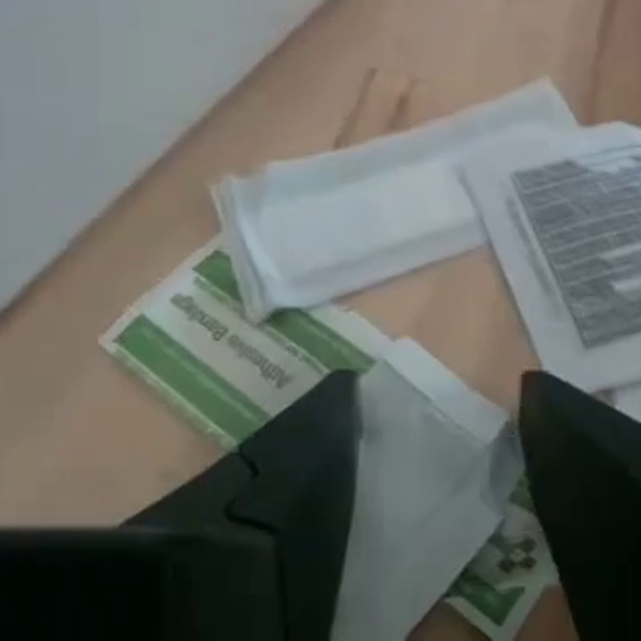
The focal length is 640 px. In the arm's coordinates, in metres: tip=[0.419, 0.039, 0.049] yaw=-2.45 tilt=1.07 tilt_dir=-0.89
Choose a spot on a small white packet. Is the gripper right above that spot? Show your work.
Small white packet: at (420, 475)
Going straight down, the gripper lands at: (443, 404)
Offset right in the picture ≈ -0.004 m
Offset up in the picture ≈ -0.012 m
Picture right, in the arm's axes = (cos(yaw), sin(yaw)) = (cos(-2.45), sin(-2.45)) = (-0.770, -0.638)
Picture up, in the arm's axes = (-sin(yaw), cos(yaw)) = (0.638, -0.770)
Move = offset right × picture right + offset up × picture up = -0.004 × (-0.770, -0.638) + (-0.012) × (0.638, -0.770) = (-0.005, 0.012) m
Target = tip + move = (0.419, 0.039) + (-0.005, 0.012) = (0.414, 0.051) m
Length of the move = √((-0.005)² + 0.012²) = 0.013 m
Lined up (within 0.02 m)? 0.013 < 0.02, so yes
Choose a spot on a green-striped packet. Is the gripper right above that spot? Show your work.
Green-striped packet: at (214, 347)
Going straight down, the gripper lands at: (443, 404)
Offset right in the picture ≈ -0.041 m
Offset up in the picture ≈ 0.009 m
Picture right, in the arm's axes = (cos(yaw), sin(yaw)) = (cos(-2.45), sin(-2.45)) = (-0.770, -0.638)
Picture up, in the arm's axes = (-sin(yaw), cos(yaw)) = (0.638, -0.770)
Move = offset right × picture right + offset up × picture up = -0.041 × (-0.770, -0.638) + 0.009 × (0.638, -0.770) = (0.037, 0.019) m
Target = tip + move = (0.419, 0.039) + (0.037, 0.019) = (0.456, 0.058) m
Length of the move = √(0.037² + 0.019²) = 0.042 m
Lined up (within 0.02 m)? 0.042 ≥ 0.02, so no
